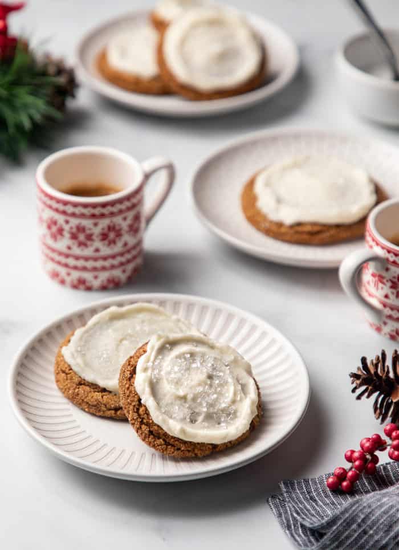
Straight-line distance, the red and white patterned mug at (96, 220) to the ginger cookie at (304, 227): 13.3 cm.
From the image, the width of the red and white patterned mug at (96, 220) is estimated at 6.7 cm.
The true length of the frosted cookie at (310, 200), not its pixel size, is 9.2 cm.
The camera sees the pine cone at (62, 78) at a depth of 88.9 cm.
